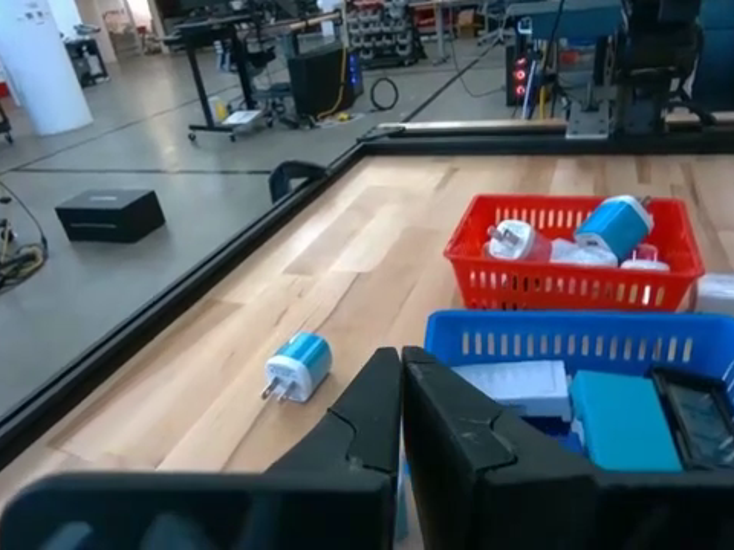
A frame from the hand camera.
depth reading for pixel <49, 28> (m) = 4.545
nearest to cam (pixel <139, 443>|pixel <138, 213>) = pixel <139, 443>
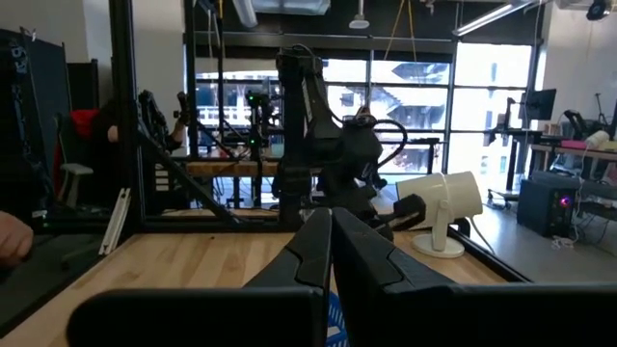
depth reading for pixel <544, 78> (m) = 3.953
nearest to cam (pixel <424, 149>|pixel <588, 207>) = pixel <588, 207>
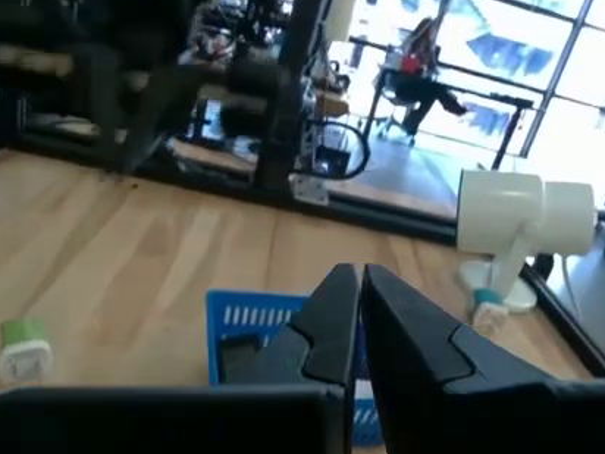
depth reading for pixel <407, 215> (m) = 0.741
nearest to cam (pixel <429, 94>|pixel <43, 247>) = pixel <43, 247>
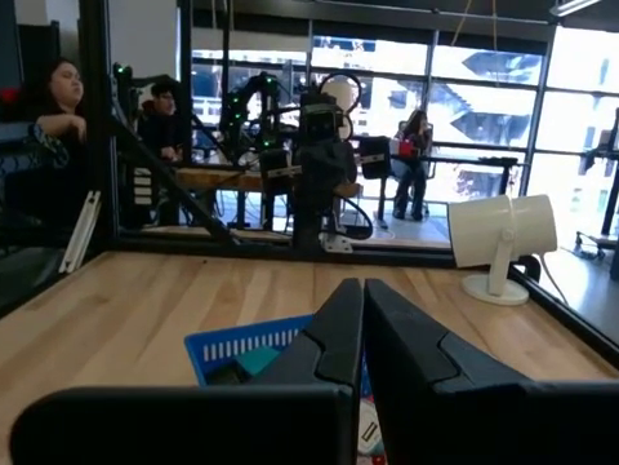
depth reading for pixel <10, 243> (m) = 0.780
